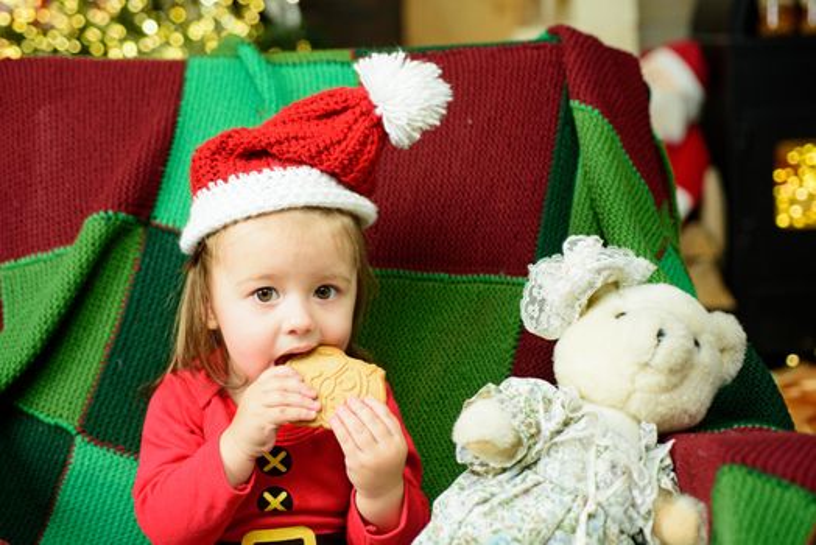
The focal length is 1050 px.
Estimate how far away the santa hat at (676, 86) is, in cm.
268.6
